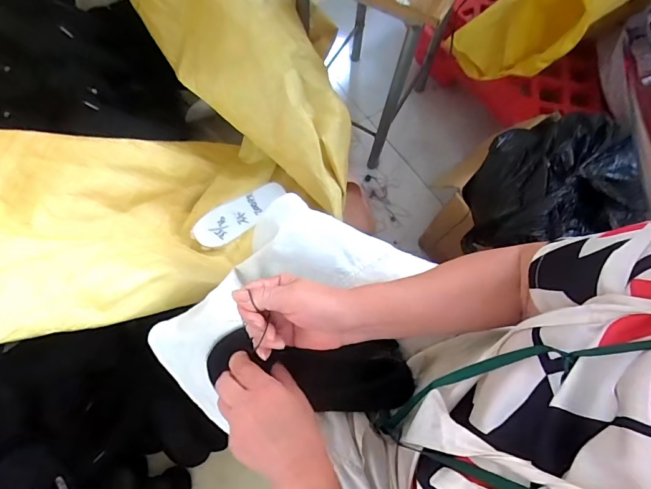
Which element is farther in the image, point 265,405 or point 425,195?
point 425,195

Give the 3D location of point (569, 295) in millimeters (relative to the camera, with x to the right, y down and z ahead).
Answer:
(209, 44, 348)

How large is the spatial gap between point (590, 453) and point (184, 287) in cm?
58.9

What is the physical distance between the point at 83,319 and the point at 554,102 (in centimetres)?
122.0

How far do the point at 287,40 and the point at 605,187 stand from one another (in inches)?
23.72

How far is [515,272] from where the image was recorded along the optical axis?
0.409 meters

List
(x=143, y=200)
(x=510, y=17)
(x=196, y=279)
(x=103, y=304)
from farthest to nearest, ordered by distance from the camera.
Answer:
(x=510, y=17), (x=143, y=200), (x=196, y=279), (x=103, y=304)

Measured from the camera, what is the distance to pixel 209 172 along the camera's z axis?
867 millimetres

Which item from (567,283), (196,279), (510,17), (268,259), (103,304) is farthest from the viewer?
(510,17)

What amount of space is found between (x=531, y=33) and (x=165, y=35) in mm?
844

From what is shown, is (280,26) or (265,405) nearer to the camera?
(265,405)

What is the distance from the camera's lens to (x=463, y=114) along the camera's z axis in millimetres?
1256

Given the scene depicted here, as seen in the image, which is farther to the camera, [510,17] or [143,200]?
[510,17]

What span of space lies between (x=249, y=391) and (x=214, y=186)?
570 mm

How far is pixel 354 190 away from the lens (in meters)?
1.028

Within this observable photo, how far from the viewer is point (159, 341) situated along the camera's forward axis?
50.9 cm

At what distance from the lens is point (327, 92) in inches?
30.10

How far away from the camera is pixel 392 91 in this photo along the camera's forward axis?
874 mm

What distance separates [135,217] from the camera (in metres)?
0.804

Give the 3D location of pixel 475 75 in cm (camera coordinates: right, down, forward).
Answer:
(38.3, -43.2, 103.8)

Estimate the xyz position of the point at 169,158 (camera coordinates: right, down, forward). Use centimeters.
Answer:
(-32.0, -17.5, 83.2)

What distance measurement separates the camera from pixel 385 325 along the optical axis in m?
0.400

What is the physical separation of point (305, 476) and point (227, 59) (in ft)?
2.117
